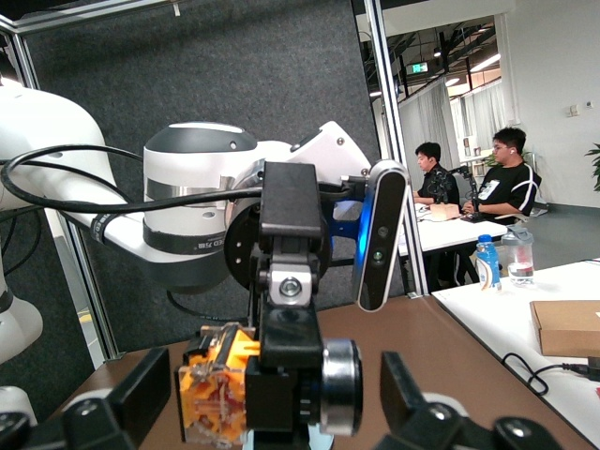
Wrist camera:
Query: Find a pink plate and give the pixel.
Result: can't see any pink plate
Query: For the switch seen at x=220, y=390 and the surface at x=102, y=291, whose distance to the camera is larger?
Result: surface at x=102, y=291
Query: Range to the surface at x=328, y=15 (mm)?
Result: 1283
